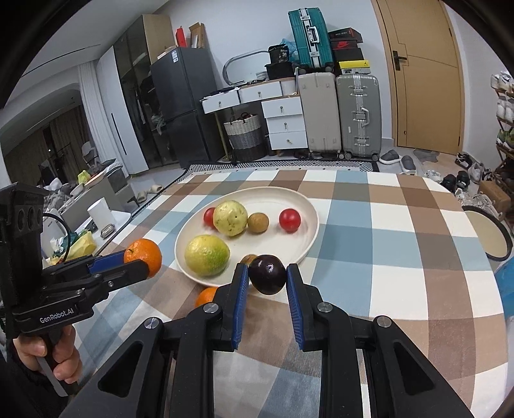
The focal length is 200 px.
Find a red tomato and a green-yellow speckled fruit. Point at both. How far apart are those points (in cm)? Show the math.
Red tomato: pixel (289, 219), depth ~ 25.6 cm
Green-yellow speckled fruit: pixel (231, 215), depth ~ 25.6 cm
Gap across the image ~ 7.7 cm
Depth gap = 25.6 - 25.6 = 0.0 cm
Total distance = sqrt(gap across the image**2 + depth gap**2) = sqrt(7.7**2 + 0.0**2) = 7.7 cm
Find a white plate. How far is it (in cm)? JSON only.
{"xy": [270, 201], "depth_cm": 33.1}
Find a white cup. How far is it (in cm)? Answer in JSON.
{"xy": [99, 211], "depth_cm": 57.2}
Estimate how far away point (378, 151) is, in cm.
149.2
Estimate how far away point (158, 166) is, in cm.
289.5
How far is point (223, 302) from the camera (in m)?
0.085
